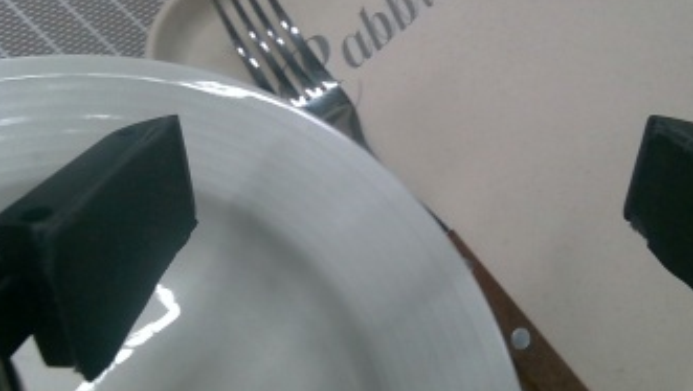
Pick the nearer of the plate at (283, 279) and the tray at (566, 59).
Between the plate at (283, 279) and the tray at (566, 59), the lens is nearest to the plate.

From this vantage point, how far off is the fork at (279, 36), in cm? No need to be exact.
Measured from the camera, the fork at (279, 36) is 16cm away.

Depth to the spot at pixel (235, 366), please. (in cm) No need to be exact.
Measured from the camera, the spot at pixel (235, 366) is 13cm away.

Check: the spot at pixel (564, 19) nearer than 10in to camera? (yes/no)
yes

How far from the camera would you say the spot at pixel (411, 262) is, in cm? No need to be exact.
The spot at pixel (411, 262) is at a depth of 12cm.

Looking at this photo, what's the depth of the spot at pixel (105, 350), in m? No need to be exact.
From where the picture was taken, the spot at pixel (105, 350) is about 0.07m away.

